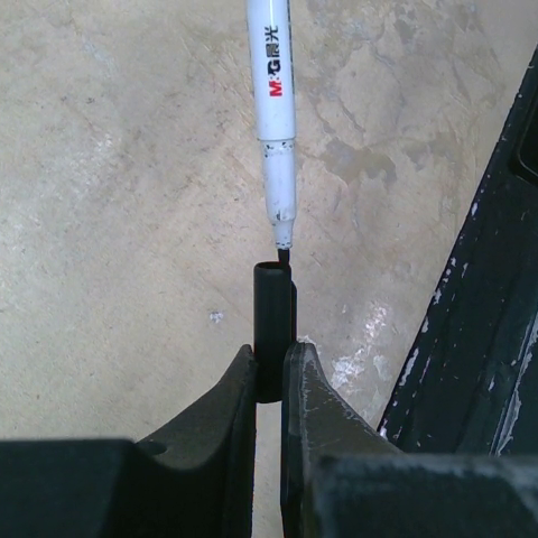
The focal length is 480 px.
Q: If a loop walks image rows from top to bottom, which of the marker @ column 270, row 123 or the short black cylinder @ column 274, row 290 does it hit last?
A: the short black cylinder
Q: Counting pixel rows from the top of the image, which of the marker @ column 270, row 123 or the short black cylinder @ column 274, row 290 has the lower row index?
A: the marker
